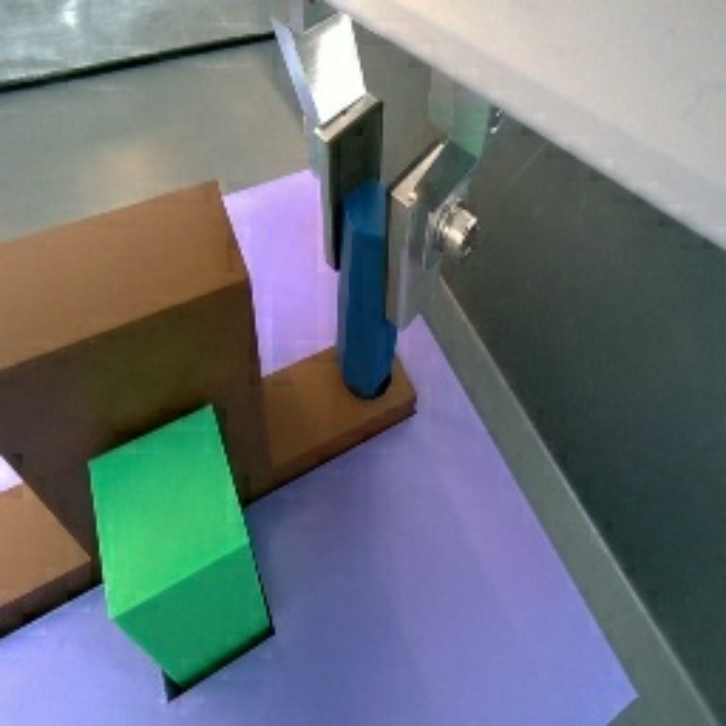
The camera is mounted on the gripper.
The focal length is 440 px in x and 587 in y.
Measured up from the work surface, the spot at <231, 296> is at 7.4 cm.
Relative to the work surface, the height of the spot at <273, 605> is 0.0 cm.
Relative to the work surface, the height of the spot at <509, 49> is 12.1 cm.
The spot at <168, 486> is 5.3 cm above the work surface.
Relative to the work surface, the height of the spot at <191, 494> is 5.3 cm.
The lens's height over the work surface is 15.1 cm.
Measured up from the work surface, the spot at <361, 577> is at 0.0 cm.
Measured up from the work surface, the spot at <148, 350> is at 6.9 cm.
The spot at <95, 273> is 7.7 cm above the work surface.
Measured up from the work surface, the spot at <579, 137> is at 11.7 cm.
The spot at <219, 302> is 7.4 cm above the work surface.
